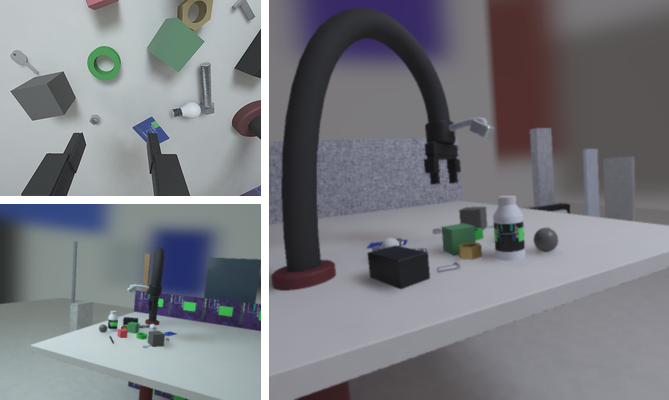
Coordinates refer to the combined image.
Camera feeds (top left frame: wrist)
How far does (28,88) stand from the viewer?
0.179 metres

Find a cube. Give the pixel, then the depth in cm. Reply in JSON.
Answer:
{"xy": [175, 43], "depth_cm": 16.2}

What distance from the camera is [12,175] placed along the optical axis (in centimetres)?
37.4

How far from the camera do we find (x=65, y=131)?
29.4cm

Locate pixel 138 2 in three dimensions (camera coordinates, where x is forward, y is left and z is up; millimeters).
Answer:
(178, -11, 134)

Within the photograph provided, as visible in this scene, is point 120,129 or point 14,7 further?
point 120,129

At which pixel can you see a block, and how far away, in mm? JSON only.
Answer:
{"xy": [45, 96], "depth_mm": 186}

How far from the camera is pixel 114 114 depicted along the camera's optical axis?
274mm

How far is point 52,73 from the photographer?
22.5 centimetres

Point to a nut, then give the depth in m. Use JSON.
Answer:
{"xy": [94, 121], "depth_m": 0.277}

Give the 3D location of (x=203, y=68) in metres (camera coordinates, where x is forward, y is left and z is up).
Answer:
(0.213, -0.122, 0.049)

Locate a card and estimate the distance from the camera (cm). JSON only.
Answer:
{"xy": [150, 128], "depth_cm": 29.6}

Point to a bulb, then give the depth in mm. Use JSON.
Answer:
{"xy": [187, 110], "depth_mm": 242}

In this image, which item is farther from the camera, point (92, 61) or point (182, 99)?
point (182, 99)

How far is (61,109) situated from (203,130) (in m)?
0.308

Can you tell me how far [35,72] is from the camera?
0.220 metres

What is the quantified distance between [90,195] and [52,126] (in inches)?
12.77

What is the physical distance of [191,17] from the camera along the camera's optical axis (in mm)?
189

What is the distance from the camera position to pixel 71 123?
0.283m

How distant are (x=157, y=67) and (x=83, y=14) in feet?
0.460

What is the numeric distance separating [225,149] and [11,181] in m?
0.631

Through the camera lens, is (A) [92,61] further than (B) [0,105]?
No

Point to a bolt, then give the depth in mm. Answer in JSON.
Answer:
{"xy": [206, 89], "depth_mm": 229}
